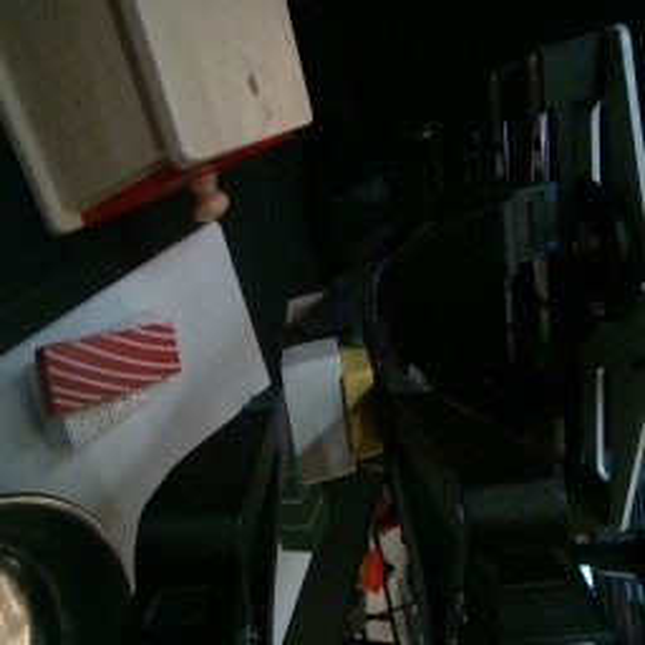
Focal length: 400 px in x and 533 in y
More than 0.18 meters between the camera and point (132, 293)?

yes

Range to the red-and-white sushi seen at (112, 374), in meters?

0.20 meters

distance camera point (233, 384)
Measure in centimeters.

32 centimeters

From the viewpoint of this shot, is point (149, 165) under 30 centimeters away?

yes

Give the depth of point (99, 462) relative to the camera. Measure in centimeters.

22 centimeters

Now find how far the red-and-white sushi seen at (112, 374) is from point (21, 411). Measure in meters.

0.04 meters

